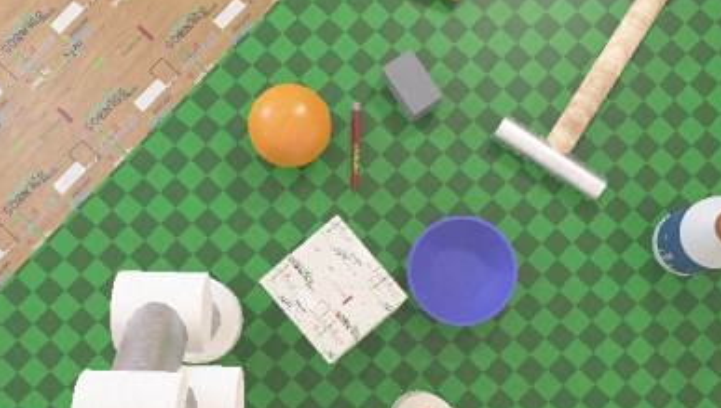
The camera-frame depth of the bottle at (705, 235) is 87 cm.
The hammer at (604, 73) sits 98 cm from the camera.
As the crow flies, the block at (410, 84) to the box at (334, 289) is 27 cm.
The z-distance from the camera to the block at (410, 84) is 98 cm.
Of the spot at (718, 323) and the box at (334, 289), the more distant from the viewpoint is the spot at (718, 323).
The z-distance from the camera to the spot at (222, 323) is 94 cm.
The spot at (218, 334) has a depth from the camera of 94 cm.
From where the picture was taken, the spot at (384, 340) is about 97 cm away.
